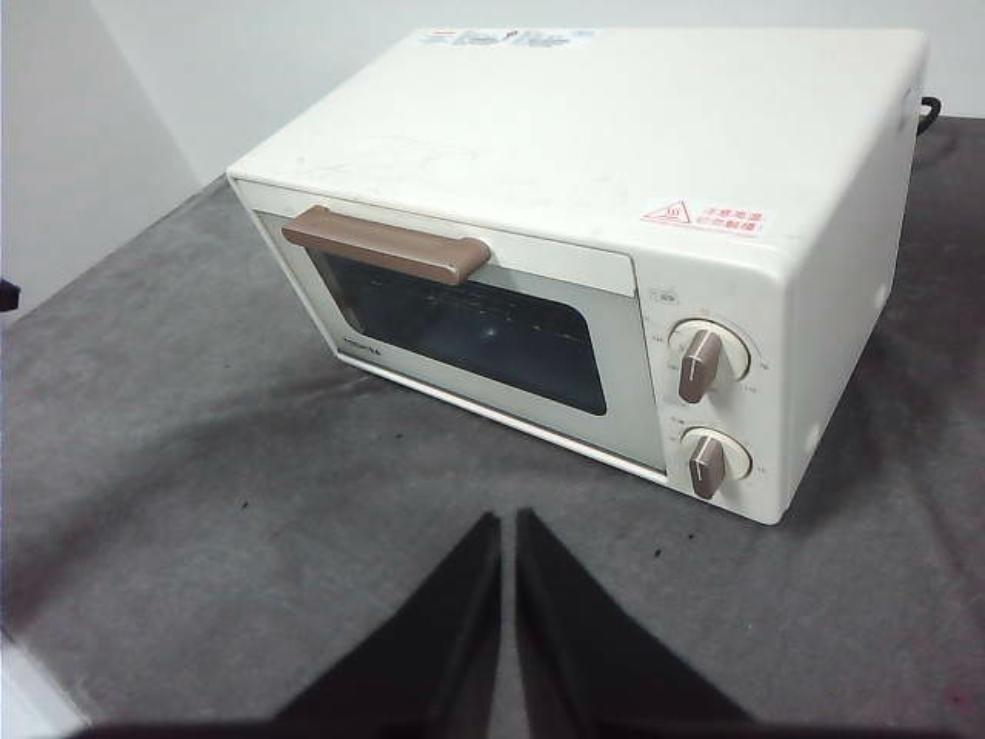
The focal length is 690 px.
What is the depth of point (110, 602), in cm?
48.6
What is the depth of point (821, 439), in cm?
43.5
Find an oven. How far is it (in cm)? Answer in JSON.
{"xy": [616, 248], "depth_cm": 29.4}
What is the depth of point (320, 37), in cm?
90.2
